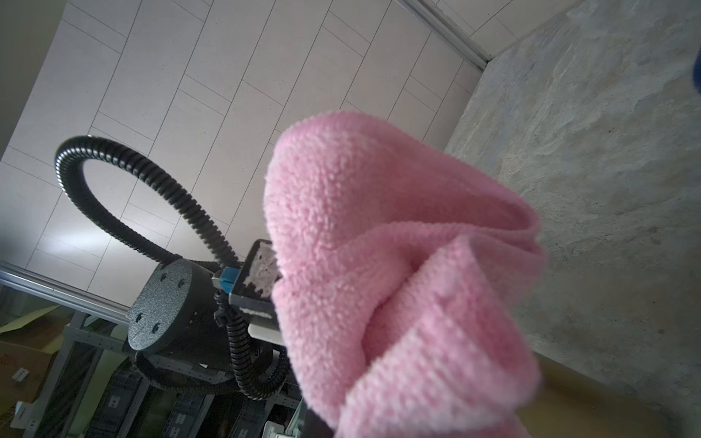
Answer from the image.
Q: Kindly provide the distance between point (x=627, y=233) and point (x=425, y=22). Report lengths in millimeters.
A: 672 millimeters
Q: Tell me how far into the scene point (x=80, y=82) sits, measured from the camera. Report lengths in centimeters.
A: 58.3 centimeters
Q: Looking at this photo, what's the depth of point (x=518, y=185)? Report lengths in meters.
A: 0.415 meters
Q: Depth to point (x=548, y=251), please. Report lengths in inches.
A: 12.9 inches
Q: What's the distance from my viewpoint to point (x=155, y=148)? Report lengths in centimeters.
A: 63.3 centimeters
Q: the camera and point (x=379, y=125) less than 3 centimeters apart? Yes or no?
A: no
